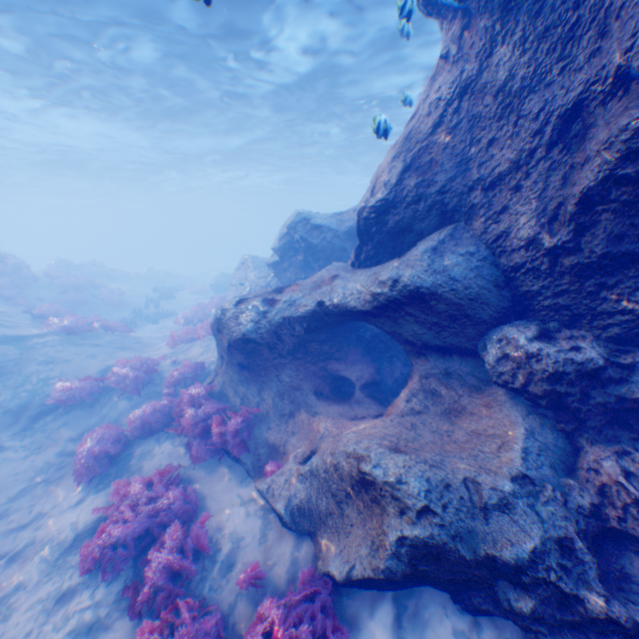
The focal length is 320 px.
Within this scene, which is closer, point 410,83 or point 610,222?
point 610,222

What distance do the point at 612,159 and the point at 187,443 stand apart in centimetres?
933

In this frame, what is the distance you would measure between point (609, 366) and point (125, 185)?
5572cm

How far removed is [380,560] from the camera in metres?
4.07

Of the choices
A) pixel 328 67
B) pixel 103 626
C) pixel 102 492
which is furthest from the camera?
pixel 328 67

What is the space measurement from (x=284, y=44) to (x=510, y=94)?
13773 mm

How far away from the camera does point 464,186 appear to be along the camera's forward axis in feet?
18.3

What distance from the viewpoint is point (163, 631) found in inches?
180

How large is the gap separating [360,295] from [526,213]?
2.93 m

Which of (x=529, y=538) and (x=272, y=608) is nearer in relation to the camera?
(x=529, y=538)

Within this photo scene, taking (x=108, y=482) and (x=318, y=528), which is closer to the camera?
(x=318, y=528)

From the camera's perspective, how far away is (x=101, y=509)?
21.1ft

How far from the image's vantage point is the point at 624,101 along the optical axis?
3.45m

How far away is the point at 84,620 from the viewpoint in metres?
5.01

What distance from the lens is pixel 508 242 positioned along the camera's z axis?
4988mm

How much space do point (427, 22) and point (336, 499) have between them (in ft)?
57.2

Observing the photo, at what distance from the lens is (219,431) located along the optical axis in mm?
7516

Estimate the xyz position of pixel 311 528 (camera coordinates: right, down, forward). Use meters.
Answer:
(-0.14, 3.56, 5.44)

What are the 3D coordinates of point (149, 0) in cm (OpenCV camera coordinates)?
(-613, -1149, 1151)

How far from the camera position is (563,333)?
15.1ft

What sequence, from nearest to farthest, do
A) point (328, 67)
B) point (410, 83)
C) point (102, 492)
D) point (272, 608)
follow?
point (272, 608) < point (102, 492) < point (328, 67) < point (410, 83)

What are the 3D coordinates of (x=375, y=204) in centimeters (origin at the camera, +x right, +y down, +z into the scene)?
(115, -236, 653)

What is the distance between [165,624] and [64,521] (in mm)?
3728
